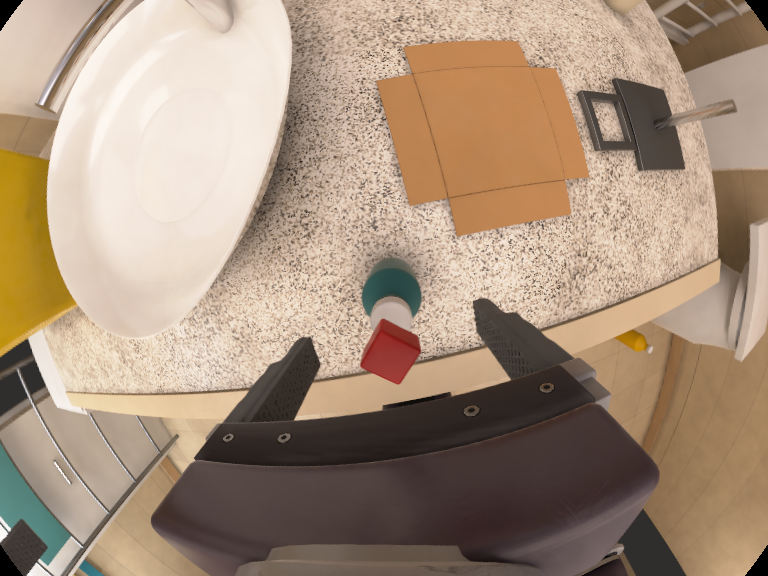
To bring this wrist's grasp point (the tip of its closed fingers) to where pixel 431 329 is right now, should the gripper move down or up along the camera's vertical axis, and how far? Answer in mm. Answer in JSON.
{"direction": "down", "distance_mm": 25}

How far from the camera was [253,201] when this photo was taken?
0.21m

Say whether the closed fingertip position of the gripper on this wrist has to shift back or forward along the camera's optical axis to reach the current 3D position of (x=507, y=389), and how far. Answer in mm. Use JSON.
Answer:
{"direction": "back", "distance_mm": 118}

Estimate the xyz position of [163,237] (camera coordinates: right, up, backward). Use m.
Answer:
(-0.351, 0.080, -0.341)

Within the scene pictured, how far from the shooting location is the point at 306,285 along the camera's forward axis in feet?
1.21

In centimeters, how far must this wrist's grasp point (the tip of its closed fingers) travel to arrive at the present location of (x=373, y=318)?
2.9

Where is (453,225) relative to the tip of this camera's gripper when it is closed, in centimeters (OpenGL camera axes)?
(8.3, 11.2, -16.0)

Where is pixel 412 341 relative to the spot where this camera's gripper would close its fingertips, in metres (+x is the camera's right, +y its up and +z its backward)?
(0.009, 0.002, 0.031)

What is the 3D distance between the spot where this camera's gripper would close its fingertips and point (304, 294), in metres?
0.22

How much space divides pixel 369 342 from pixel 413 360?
0.03 metres

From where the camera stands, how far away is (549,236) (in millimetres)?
340

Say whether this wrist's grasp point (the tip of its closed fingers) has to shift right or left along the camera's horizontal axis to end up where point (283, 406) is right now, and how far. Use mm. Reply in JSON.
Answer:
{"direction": "left", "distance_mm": 56}

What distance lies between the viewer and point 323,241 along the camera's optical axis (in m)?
0.35

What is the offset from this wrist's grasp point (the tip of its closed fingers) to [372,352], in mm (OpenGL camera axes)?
(-13, -3, 36)

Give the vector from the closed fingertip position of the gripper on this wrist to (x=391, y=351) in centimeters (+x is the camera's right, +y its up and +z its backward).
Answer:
(-0.2, -0.2, 3.7)

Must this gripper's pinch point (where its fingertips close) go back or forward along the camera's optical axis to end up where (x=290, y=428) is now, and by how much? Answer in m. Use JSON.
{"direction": "back", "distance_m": 0.113}

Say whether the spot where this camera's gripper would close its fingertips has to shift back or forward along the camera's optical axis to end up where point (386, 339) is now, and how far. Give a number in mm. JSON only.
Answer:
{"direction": "back", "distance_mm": 38}

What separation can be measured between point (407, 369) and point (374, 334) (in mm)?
27

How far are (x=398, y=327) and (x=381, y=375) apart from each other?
30 millimetres

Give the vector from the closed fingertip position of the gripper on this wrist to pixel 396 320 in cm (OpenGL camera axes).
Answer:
(0.3, 0.8, -2.3)
